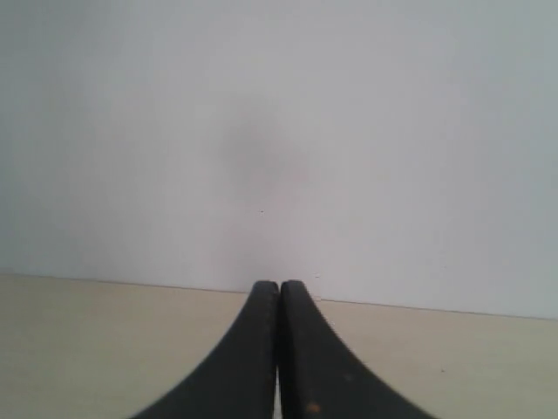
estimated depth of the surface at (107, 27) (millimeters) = 693
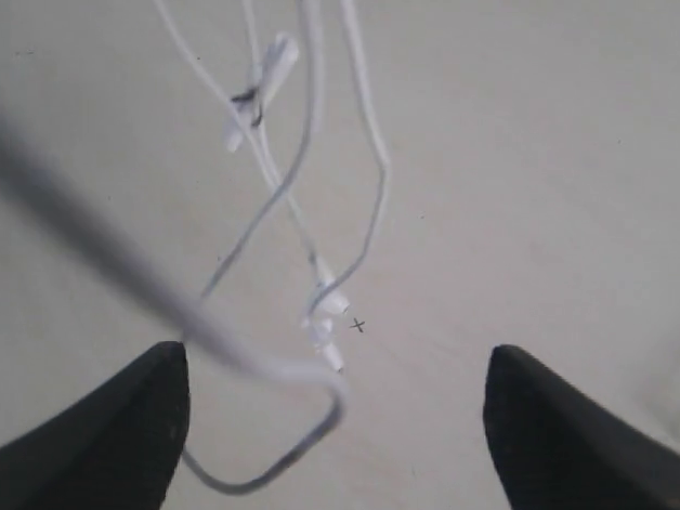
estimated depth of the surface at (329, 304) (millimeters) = 327
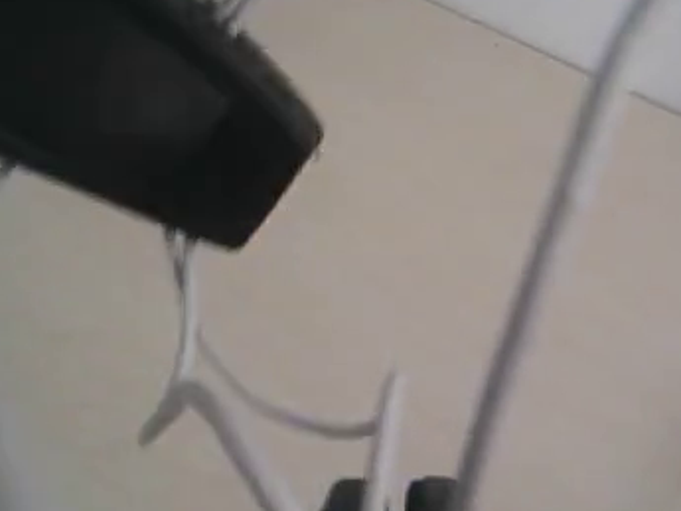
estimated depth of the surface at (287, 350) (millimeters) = 433
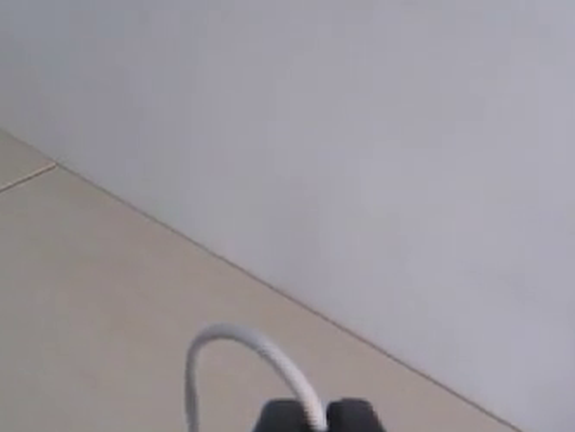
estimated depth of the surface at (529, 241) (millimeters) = 664
